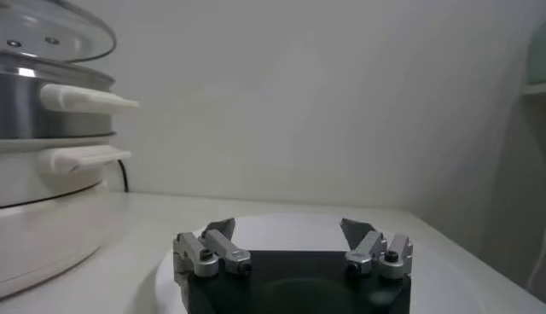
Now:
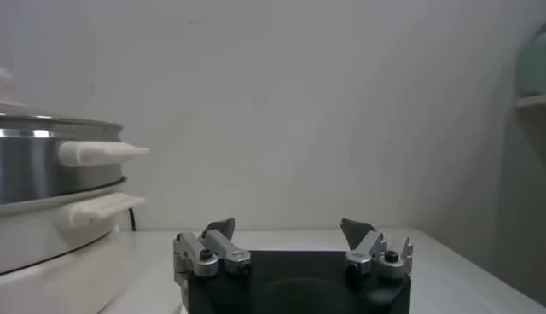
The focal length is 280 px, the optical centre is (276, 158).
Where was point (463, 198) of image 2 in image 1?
[458, 184]
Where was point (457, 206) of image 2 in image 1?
[451, 191]
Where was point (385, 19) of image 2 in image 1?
out of view
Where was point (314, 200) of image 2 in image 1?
[308, 174]
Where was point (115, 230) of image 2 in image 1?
[103, 184]
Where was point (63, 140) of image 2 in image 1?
[47, 82]
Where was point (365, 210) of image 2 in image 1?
[358, 188]
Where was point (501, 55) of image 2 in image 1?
[515, 38]
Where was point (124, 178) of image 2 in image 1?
[114, 133]
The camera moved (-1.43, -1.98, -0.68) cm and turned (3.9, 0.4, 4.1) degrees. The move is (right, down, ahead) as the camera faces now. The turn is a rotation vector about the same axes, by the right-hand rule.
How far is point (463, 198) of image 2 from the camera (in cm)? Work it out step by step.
Same point in image 1: (458, 184)
Lens distortion: small
Without the rotation = (458, 184) rotated by (-3.9, -0.4, -4.1) degrees = (459, 190)
Parallax in y = 190 − 198 = -8 px, too small to triangulate
Depth ≈ 62.7 cm
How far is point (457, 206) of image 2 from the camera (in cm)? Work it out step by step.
Same point in image 1: (451, 191)
Lens distortion: small
Without the rotation = (451, 191) rotated by (-3.9, -0.4, -4.1) degrees = (452, 198)
Parallax in y = 198 − 206 = -8 px, too small to triangulate
Depth ≈ 62.9 cm
